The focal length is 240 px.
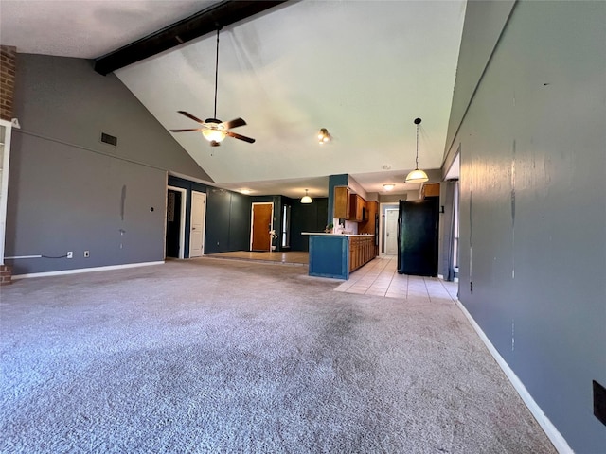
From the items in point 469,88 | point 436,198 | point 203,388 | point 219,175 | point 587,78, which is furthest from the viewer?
point 219,175

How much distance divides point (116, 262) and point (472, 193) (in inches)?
275

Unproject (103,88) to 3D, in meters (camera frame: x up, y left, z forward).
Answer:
(3.01, 4.32, 5.22)

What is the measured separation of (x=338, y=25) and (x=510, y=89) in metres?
2.98

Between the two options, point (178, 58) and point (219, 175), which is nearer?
point (178, 58)

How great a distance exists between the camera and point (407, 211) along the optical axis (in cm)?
575

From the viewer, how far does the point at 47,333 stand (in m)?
2.05

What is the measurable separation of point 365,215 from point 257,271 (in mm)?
4628

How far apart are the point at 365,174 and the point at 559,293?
18.9ft

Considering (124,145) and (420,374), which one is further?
(124,145)

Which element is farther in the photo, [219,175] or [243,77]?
[219,175]

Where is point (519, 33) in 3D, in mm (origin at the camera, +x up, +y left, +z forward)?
(1241, -1387, 1544)

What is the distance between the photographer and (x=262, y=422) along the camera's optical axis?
1130 mm

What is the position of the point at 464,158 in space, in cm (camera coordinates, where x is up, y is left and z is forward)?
(89, -210, 313)

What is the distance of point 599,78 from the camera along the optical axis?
89cm

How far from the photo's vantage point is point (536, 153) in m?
1.32

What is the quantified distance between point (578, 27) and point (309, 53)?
12.7ft

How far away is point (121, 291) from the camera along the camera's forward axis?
11.5ft

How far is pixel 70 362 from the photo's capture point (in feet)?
5.29

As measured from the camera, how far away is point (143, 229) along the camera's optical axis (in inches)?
243

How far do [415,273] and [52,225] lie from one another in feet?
24.8

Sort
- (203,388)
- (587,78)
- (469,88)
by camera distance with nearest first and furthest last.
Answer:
(587,78)
(203,388)
(469,88)

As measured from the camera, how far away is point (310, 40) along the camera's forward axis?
3908 mm
